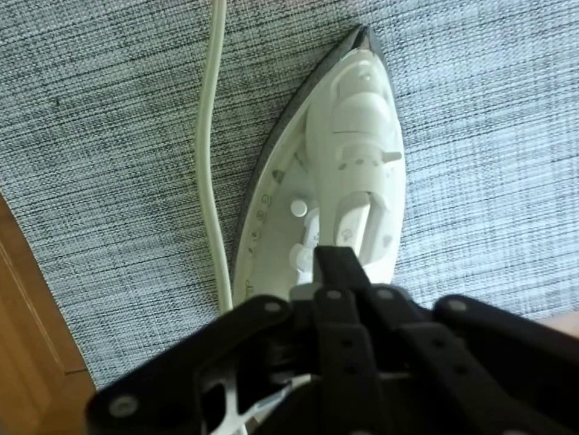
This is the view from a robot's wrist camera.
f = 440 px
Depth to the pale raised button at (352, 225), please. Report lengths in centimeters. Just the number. 22
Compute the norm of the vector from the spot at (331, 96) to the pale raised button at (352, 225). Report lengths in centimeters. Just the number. 8
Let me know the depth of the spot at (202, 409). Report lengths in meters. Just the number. 0.09
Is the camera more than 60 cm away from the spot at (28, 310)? No
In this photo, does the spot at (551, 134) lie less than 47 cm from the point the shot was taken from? Yes
